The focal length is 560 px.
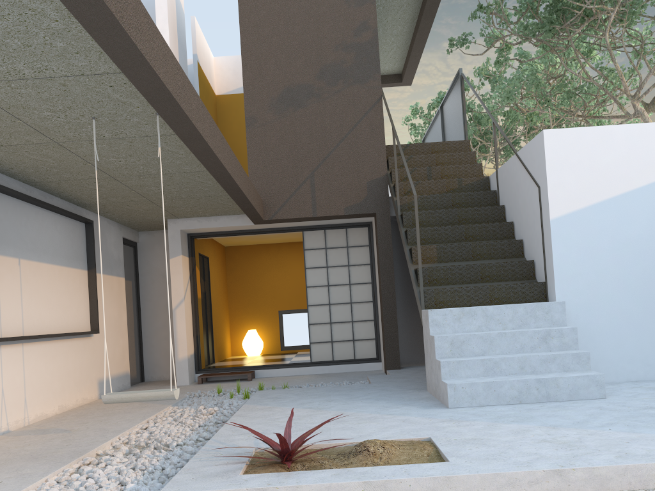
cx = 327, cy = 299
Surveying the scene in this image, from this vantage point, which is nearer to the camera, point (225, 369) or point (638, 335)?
point (638, 335)

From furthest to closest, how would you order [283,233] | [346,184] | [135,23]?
[283,233], [346,184], [135,23]

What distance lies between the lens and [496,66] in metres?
8.21

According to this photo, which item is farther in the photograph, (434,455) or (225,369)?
(225,369)

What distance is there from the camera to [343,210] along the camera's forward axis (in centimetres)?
710

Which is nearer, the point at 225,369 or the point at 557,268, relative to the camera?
the point at 557,268

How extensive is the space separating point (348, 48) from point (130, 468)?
582cm

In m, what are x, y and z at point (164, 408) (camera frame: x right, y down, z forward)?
(-1.56, 1.06, 5.43)

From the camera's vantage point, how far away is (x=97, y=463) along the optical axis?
3.58 meters

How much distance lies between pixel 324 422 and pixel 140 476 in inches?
41.6

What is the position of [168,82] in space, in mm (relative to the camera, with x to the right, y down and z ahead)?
(-837, -1138, 2973)

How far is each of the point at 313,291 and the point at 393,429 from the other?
445 centimetres

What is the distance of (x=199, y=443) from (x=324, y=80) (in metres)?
5.05

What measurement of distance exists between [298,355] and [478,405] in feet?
19.1

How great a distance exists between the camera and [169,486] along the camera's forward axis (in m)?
2.61

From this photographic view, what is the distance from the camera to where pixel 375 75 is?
7.14m

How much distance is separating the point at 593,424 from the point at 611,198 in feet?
8.10

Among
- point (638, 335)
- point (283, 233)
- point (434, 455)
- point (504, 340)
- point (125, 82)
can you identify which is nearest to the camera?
point (434, 455)

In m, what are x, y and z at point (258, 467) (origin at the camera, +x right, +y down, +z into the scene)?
(-0.36, 0.88, 2.93)

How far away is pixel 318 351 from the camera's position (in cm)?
783

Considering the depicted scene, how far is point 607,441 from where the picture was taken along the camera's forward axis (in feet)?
9.58

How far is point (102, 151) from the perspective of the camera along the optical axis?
4385 millimetres

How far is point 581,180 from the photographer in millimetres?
4944
